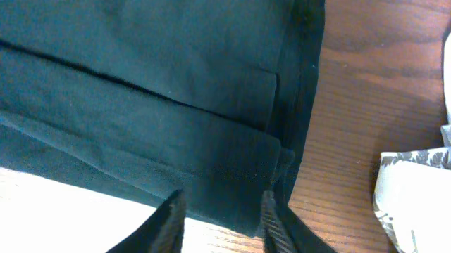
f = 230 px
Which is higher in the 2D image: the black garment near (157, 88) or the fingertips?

the black garment near (157, 88)

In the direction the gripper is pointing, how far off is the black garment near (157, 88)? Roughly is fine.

7 centimeters

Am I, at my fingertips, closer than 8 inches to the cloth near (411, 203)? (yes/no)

yes

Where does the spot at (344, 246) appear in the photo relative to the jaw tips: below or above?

below

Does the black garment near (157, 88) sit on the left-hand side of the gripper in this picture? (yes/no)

yes

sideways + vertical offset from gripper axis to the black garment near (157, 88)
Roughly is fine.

4 centimeters to the left / 3 centimeters up

